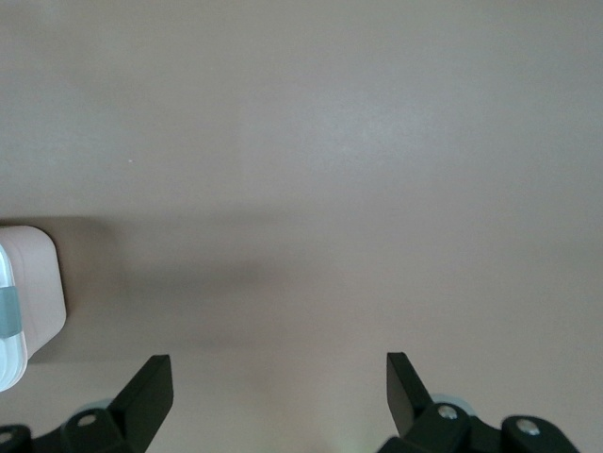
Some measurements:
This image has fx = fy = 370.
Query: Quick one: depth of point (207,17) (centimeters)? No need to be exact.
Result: 55 cm.
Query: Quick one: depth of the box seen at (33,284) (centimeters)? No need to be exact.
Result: 53 cm.
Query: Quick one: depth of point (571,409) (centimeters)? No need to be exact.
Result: 66 cm.
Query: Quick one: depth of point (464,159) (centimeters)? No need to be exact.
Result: 58 cm.
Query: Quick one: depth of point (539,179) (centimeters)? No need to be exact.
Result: 59 cm.
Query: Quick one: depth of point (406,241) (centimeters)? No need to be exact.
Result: 61 cm.
